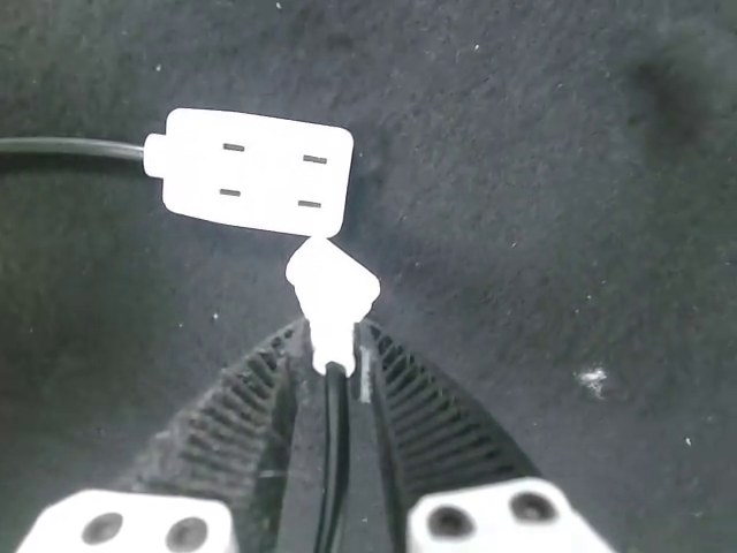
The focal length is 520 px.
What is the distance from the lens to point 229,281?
167mm

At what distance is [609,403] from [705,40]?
119mm

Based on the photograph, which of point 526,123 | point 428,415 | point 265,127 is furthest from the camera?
point 526,123

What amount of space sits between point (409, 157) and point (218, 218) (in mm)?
60

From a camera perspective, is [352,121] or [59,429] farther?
[59,429]

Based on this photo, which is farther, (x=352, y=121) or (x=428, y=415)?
(x=352, y=121)

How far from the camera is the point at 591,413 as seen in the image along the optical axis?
0.184 m

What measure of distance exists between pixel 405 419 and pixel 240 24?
4.63 inches

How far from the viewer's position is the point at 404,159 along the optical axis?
16.0cm

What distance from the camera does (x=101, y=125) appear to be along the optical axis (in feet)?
0.505

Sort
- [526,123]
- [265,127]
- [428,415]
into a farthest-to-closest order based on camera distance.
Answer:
1. [526,123]
2. [265,127]
3. [428,415]

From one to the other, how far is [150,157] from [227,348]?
0.065 m

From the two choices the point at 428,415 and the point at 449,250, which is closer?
the point at 428,415

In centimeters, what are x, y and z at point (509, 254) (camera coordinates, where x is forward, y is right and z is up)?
(16.8, 4.7, 0.5)

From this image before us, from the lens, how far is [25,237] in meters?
0.161

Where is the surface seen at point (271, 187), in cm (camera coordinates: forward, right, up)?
(14.2, -2.5, 2.2)

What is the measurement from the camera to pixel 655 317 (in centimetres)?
17.6

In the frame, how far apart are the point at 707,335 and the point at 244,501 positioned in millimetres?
168

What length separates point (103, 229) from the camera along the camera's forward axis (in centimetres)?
16.1

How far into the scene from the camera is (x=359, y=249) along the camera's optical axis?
0.544 feet

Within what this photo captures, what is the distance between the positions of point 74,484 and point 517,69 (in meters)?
0.201

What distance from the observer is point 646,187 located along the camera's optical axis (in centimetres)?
16.5

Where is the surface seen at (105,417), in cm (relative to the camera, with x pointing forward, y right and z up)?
(17.8, -8.7, -5.0)
